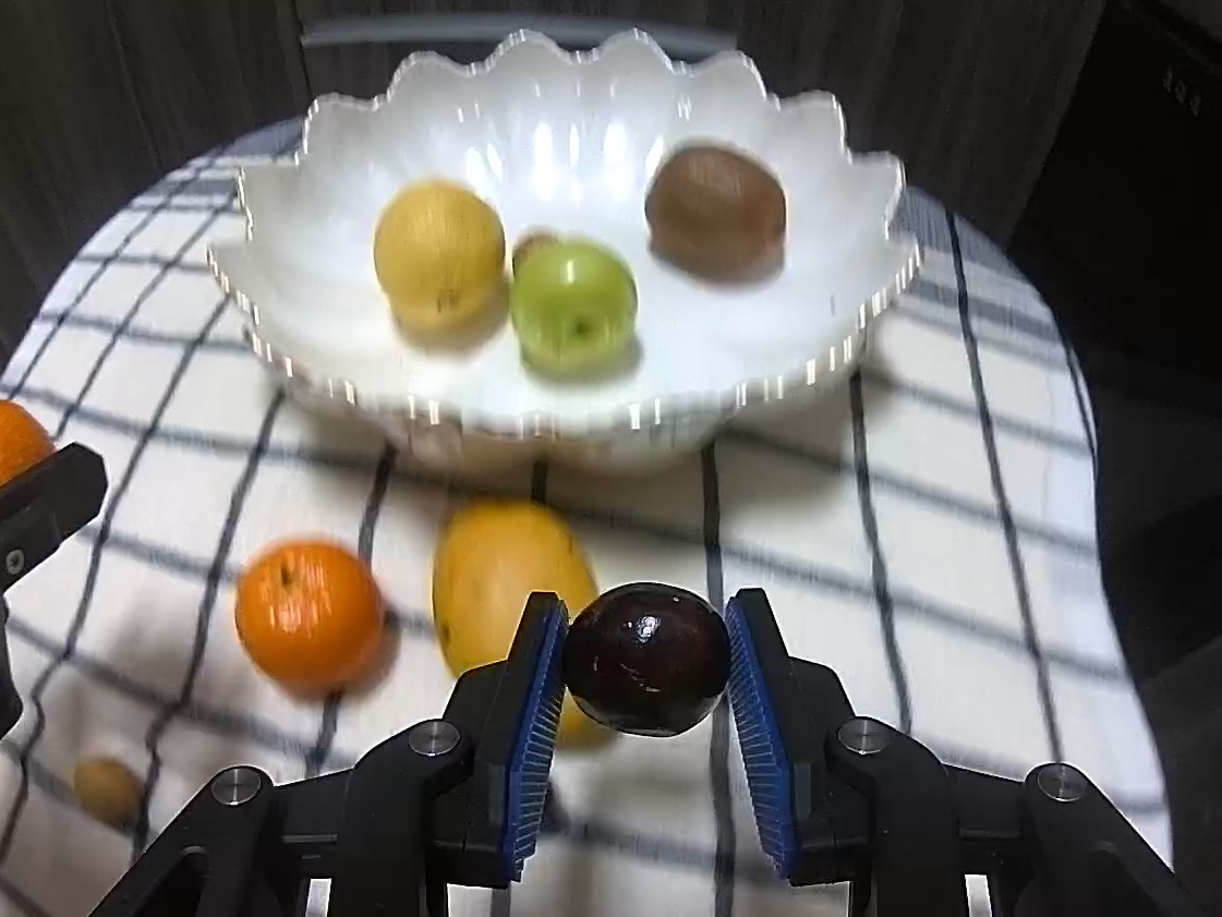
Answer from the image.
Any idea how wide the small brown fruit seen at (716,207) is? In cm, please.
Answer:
Somewhere near 6.0 centimeters.
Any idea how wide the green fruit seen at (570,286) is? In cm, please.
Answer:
Somewhere near 4.5 centimeters.
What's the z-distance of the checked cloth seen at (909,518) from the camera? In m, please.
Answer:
0.233 meters from the camera.
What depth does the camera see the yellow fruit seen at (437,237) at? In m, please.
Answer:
Its depth is about 0.234 meters.
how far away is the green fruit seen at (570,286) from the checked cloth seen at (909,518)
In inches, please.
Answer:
Estimated: 5.8 inches.
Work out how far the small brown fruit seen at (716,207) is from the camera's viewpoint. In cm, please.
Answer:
Its depth is about 26.6 centimeters.
